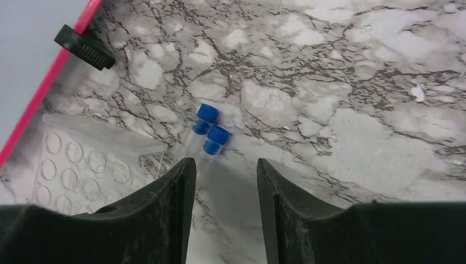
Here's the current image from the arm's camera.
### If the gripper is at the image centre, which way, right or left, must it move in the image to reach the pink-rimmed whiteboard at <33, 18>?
left

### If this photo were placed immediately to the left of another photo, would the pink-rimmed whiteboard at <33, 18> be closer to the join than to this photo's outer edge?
no

